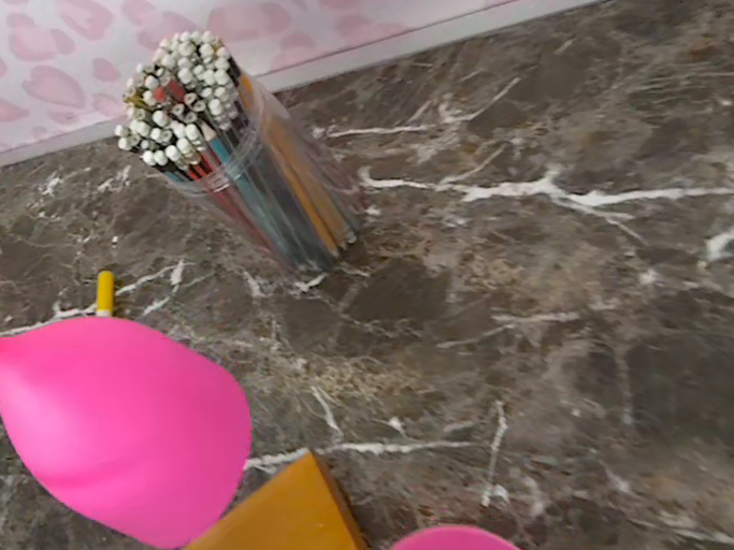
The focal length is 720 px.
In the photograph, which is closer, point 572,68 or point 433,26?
point 572,68

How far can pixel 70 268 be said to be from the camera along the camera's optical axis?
0.680 meters

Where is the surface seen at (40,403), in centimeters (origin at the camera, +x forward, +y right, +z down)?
(26.1, -12.5, 4.7)

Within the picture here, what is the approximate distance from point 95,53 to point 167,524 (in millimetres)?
490

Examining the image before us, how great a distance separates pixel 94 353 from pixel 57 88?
1.748 ft

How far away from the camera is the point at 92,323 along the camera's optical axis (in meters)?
0.287

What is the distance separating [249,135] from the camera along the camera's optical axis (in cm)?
42.7

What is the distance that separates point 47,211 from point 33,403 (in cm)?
52.7

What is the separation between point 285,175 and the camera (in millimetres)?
468

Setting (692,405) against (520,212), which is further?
(520,212)

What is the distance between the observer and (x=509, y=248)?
0.497m

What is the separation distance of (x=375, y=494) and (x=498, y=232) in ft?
0.570

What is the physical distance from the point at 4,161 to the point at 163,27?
1.076 ft

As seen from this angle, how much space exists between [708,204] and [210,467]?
12.23 inches

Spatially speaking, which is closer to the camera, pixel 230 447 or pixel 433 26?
pixel 230 447

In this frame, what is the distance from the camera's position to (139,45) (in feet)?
2.098

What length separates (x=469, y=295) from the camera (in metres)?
0.498

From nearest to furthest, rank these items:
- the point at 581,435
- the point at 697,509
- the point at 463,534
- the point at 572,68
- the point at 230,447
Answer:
the point at 463,534
the point at 230,447
the point at 697,509
the point at 581,435
the point at 572,68

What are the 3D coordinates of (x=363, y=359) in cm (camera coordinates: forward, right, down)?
(51.3, -0.8, 5.2)

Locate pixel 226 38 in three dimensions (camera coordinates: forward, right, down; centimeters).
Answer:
(62.7, -12.7, -20.0)

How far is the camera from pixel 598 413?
446 mm

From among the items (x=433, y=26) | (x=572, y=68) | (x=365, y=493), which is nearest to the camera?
(x=365, y=493)

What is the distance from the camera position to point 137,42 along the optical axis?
635mm
